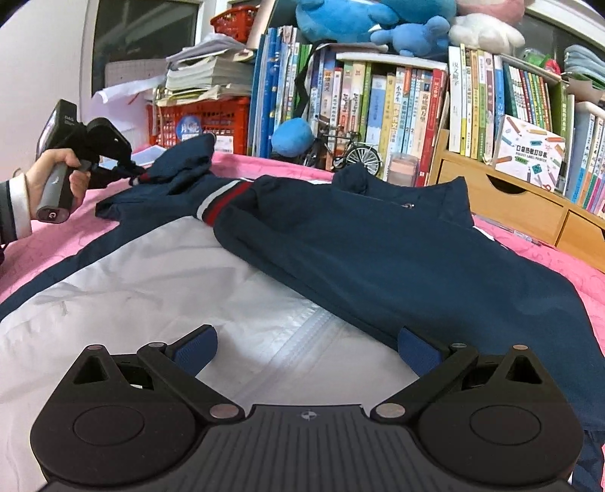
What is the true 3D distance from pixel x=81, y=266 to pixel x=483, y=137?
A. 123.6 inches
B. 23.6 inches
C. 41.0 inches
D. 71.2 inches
B.
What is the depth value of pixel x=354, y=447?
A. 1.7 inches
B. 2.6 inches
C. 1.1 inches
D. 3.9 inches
A.
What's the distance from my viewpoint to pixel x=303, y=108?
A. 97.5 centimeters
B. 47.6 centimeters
B.
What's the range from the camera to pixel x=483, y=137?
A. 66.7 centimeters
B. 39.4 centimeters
B.
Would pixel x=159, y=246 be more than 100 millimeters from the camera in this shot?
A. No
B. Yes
B.
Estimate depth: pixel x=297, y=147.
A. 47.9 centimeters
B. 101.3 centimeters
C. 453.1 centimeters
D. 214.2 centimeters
A.
